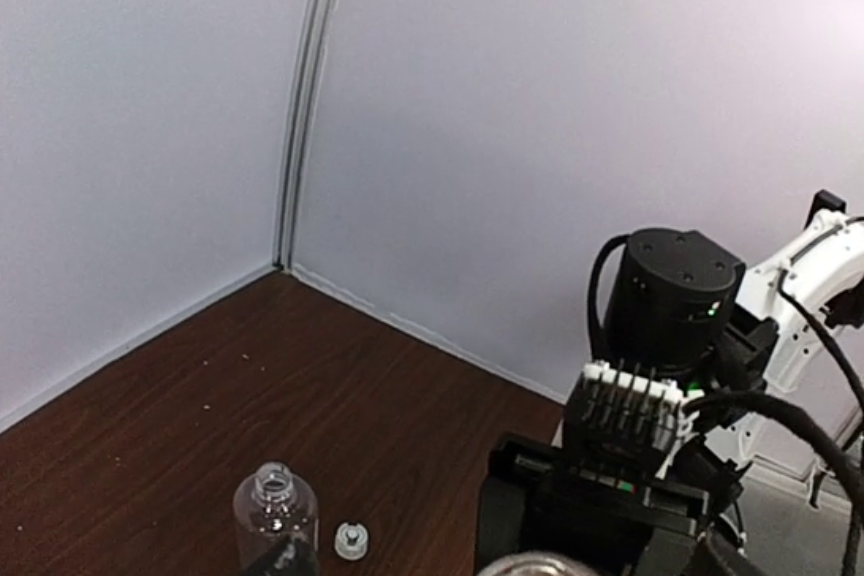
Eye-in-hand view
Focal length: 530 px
Increasing the gripper's distance from the white cap @ <352, 537> requires a lateral move to the right.
Toward the white cap @ <352, 537>, the small bottle @ <274, 502> needs a camera-frame move of 0.019 m right, 0.088 m down and 0.130 m forward.
